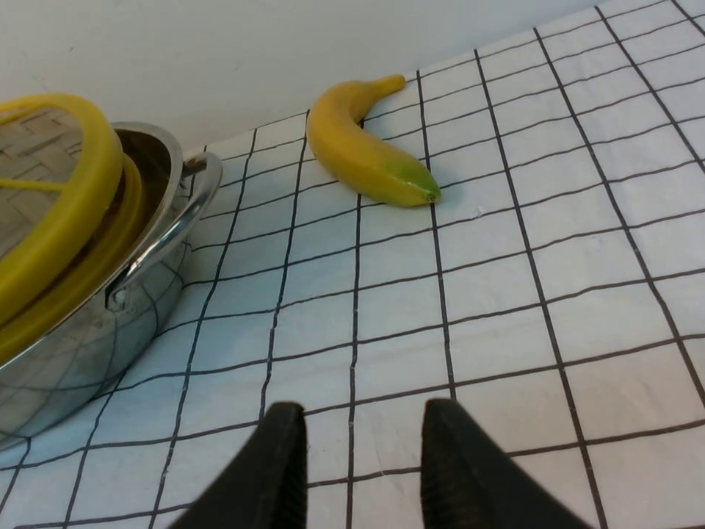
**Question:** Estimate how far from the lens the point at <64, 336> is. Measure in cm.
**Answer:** 32.7 cm

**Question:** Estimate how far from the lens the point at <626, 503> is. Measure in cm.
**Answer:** 24.0 cm

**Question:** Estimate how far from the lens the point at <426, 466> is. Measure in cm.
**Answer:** 11.3 cm

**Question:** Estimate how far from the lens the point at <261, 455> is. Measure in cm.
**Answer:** 9.4 cm

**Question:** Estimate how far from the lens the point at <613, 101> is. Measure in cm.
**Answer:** 42.6 cm

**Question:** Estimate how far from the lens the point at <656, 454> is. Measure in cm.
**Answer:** 25.0 cm

